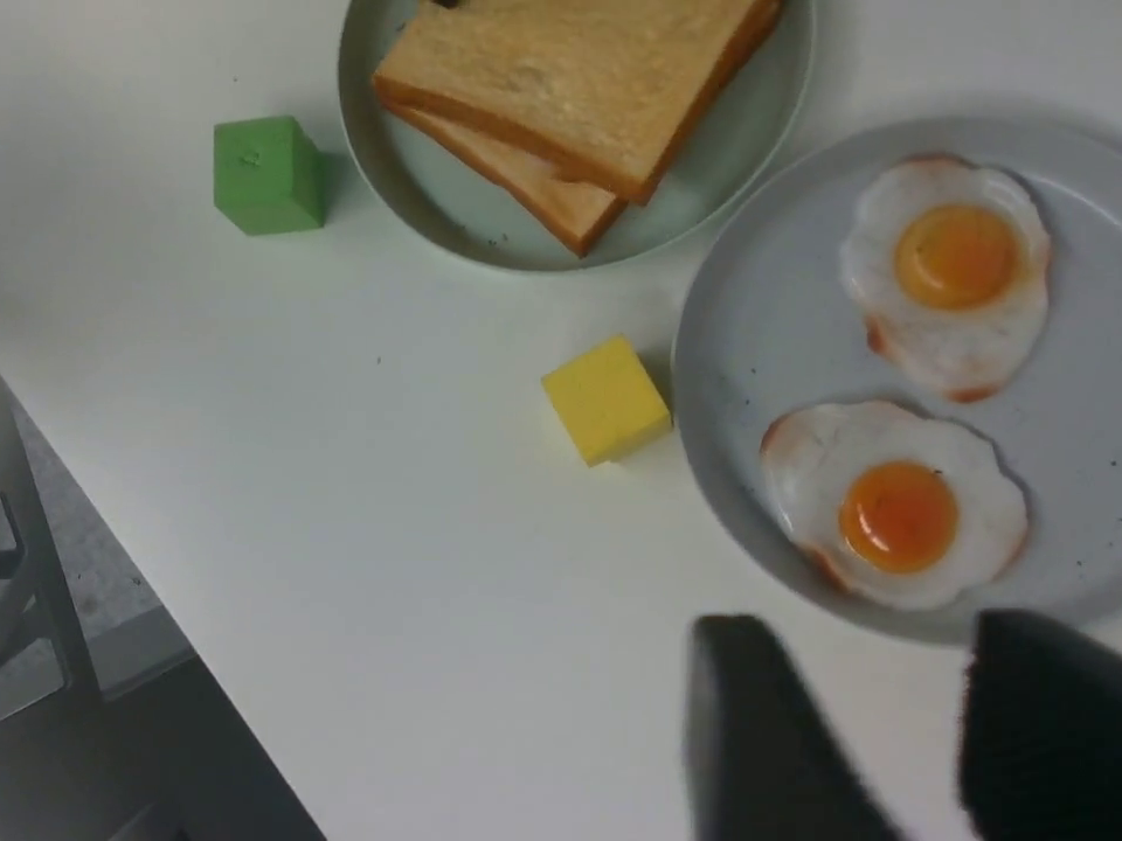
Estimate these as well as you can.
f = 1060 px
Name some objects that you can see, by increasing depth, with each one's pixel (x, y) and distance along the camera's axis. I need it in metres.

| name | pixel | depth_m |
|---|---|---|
| fried egg | [901, 509] | 0.375 |
| yellow cube | [605, 400] | 0.383 |
| fried egg | [944, 262] | 0.386 |
| toast bread slice | [608, 92] | 0.391 |
| toast bread slice | [576, 214] | 0.413 |
| green cube | [268, 173] | 0.430 |
| light green plate | [455, 208] | 0.445 |

